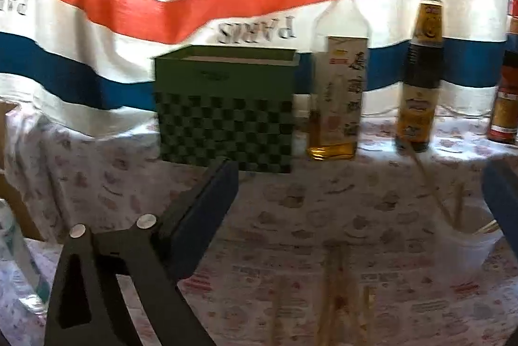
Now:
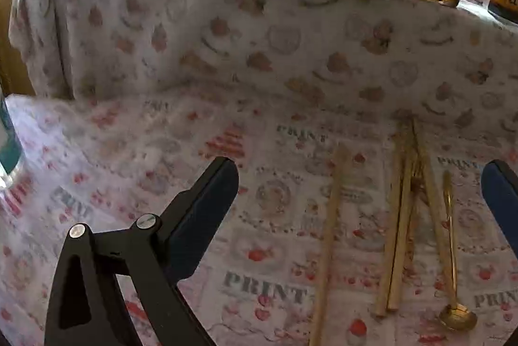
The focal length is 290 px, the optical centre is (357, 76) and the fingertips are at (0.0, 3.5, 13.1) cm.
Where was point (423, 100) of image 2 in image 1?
[344, 231]
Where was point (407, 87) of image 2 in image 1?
[326, 225]
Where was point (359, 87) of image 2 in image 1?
[289, 230]
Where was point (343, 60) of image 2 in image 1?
[270, 215]
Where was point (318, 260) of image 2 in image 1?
out of view
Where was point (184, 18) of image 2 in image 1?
[150, 190]
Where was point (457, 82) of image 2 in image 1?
[369, 213]
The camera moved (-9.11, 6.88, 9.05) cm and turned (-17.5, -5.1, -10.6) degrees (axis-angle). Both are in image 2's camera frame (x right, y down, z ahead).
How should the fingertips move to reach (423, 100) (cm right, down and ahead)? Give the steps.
Match in image 1: (344, 231)
Lens distortion: too large to triangulate
Depth by eye ≈ 33.9 cm
Right of the camera ≈ 7.9 cm
Down from the camera ≈ 2.9 cm
From the fingertips = (right, down, depth) - fingertips = (7.9, 2.9, 33.9) - (0.0, 3.5, 13.1) = (7.9, -0.6, 20.8) cm
If I closed now, would that point be between the fingertips? no
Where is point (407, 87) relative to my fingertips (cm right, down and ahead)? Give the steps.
Match in image 1: (326, 225)
Lens distortion: too large to triangulate
Depth by eye ≈ 32.8 cm
Right of the camera = (x - centre x) * depth / focal length = (407 - 357) * 32.8 / 290 = 5.7 cm
Down from the camera = (y - centre y) * depth / focal length = (87 - 76) * 32.8 / 290 = 1.2 cm
From the fingertips = (right, down, depth) - fingertips = (5.7, 1.2, 32.8) - (0.0, 3.5, 13.1) = (5.7, -2.3, 19.7) cm
If I closed now, would that point be between the fingertips? no
